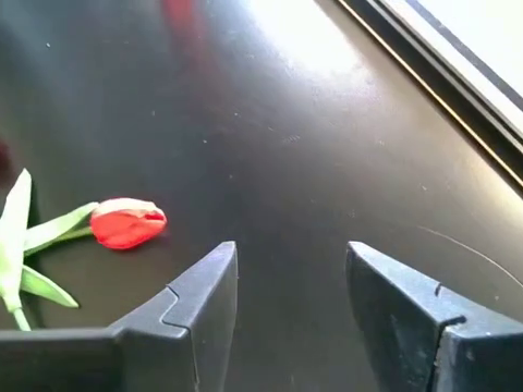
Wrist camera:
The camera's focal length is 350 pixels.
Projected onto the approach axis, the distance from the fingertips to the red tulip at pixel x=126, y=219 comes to 0.11 m.
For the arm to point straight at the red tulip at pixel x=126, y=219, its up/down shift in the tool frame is 0.04 m down.
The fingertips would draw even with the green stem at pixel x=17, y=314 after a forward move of 0.08 m.
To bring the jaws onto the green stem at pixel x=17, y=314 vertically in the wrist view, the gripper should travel 0.09 m down.
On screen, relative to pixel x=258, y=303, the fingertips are higher.
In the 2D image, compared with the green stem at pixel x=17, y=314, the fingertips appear higher.
